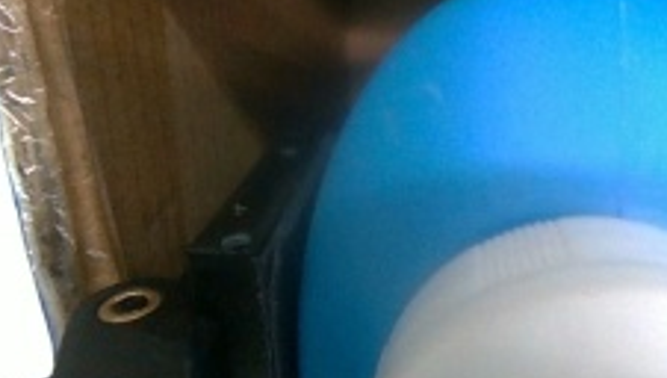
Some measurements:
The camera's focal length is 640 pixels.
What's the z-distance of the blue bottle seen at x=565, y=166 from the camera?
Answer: 6.6 cm
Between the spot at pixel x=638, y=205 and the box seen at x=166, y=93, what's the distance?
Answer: 5.4 cm
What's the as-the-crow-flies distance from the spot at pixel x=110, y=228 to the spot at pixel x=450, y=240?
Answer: 3.4 cm
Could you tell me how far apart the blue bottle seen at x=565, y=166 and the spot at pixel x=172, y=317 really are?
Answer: 4.3 cm
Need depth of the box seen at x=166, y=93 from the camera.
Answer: 7.7 cm
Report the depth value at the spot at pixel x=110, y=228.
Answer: 6.7 cm
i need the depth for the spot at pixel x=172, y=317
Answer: 7.0 cm
